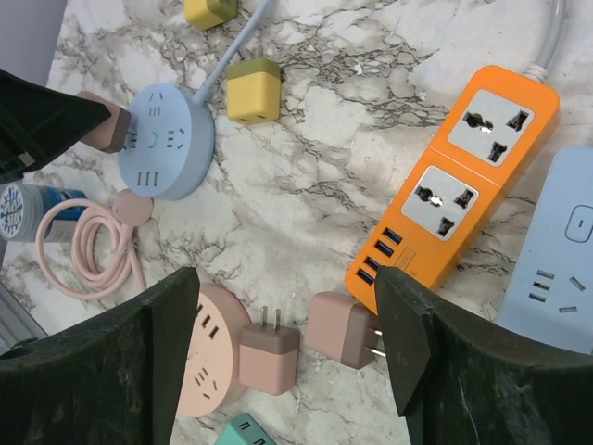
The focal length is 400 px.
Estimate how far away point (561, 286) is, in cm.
20.1
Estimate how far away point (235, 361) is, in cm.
31.2
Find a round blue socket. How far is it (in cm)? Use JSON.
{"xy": [165, 157], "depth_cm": 36.4}
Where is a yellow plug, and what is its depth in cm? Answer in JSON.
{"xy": [252, 74], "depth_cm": 31.7}
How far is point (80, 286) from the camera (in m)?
0.477
